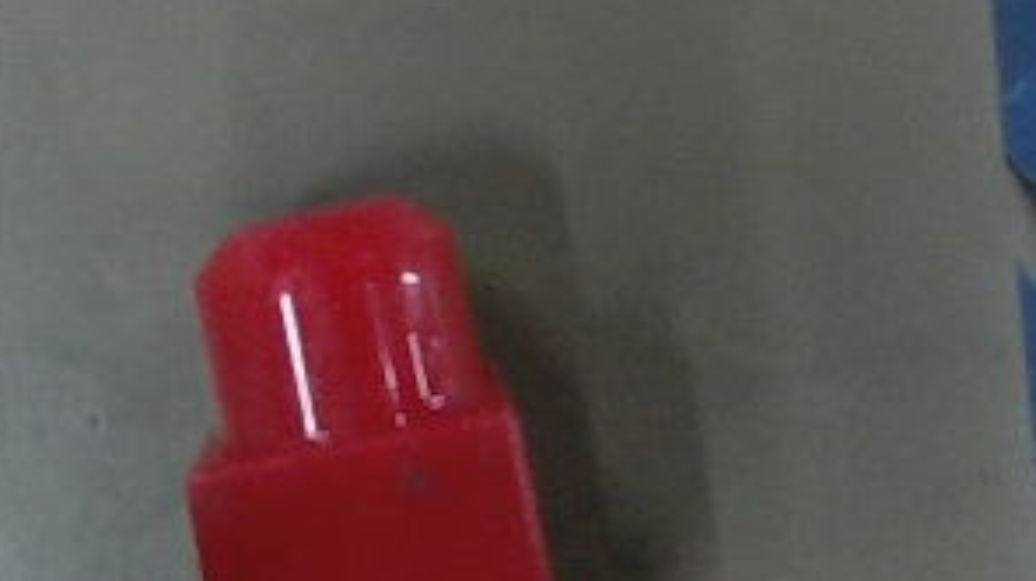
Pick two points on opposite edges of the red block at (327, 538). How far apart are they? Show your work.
Real size ≈ 3.0 cm
Edges: (199, 560), (534, 504)
Size in the image = sqrt((534 - 199)^2 + (560 - 504)^2) = 340 px
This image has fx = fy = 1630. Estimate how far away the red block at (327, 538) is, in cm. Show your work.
Depth = focal length * real size / size in the image = 1630 * 3.0 / 340 = 14.4 cm
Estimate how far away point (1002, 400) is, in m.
0.177
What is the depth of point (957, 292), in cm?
17.7
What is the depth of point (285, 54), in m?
0.179
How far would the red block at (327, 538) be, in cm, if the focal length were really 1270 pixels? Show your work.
Depth = focal length * real size / size in the image = 1270 * 3.0 / 340 = 11.2 cm
